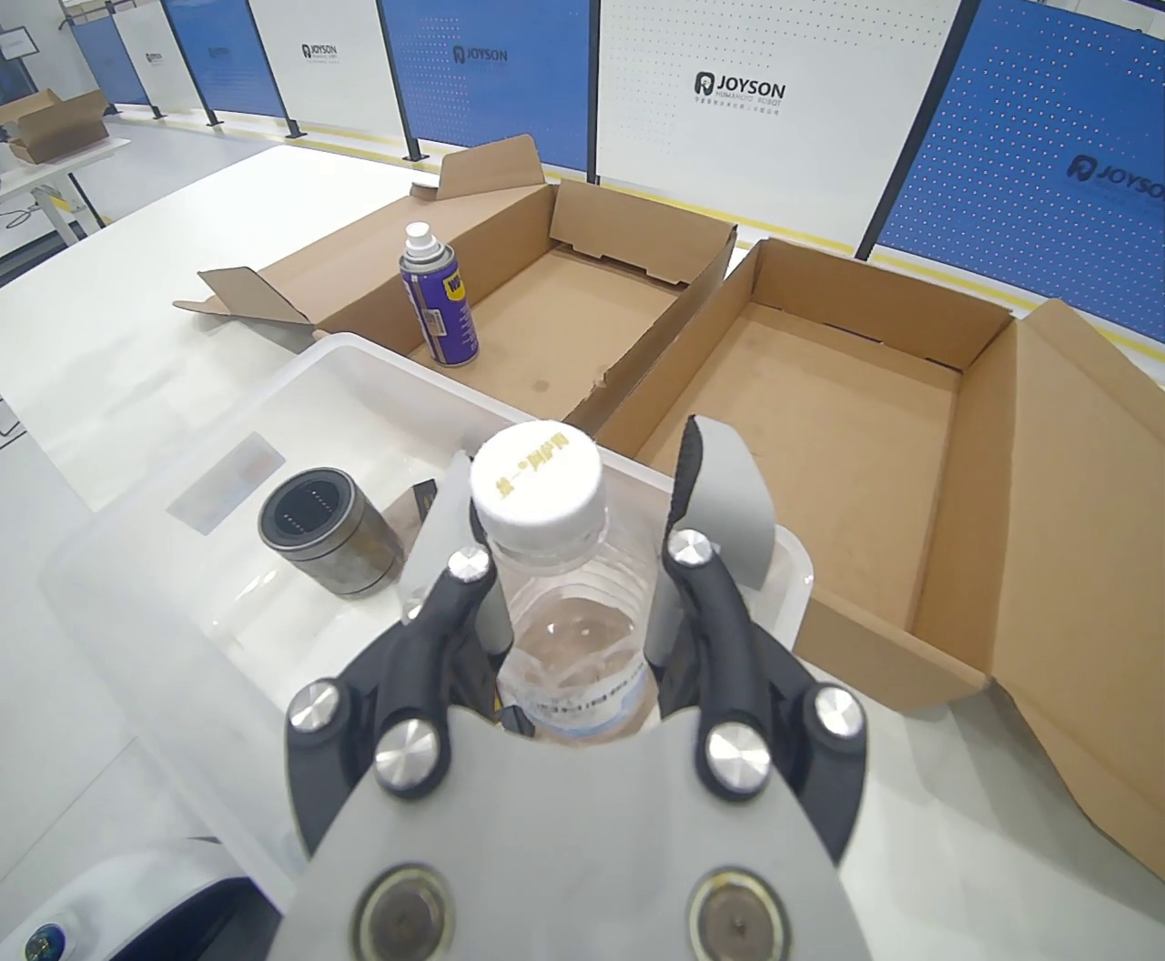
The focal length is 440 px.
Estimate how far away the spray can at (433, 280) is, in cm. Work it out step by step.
Real size: about 11.5 cm
Endpoints: (414, 223), (461, 364)
Size in pixels = sqrt((461 - 414)^2 + (364 - 223)^2) = 149 px
Distance = focal length * real size / size in pixels = 440 * 11.5 / 149 = 34.0 cm
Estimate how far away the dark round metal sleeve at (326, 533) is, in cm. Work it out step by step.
Real size: about 7.7 cm
Endpoints: (284, 481), (370, 588)
Size in pixels = sqrt((370 - 284)^2 + (588 - 481)^2) = 137 px
Distance = focal length * real size / size in pixels = 440 * 7.7 / 137 = 24.7 cm
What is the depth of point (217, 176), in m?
0.719
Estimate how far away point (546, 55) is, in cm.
205.8
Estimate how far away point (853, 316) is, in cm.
39.3
